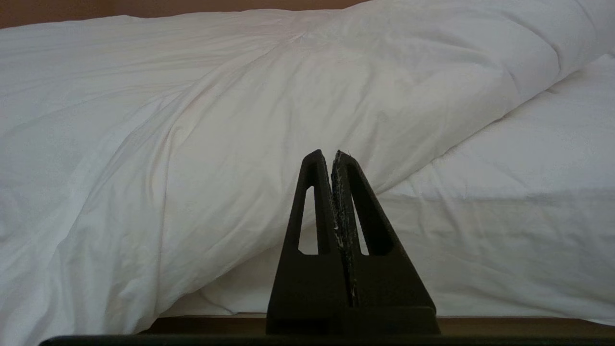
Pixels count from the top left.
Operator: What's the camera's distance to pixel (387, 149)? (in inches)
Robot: about 15.0 in
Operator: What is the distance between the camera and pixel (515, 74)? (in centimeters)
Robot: about 46.7 cm
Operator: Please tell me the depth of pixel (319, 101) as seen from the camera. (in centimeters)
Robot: about 40.6 cm
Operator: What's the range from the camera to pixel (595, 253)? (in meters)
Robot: about 0.408 m
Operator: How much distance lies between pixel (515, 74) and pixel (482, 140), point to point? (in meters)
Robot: about 0.120 m
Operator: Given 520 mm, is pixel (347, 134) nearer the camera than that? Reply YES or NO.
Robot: YES
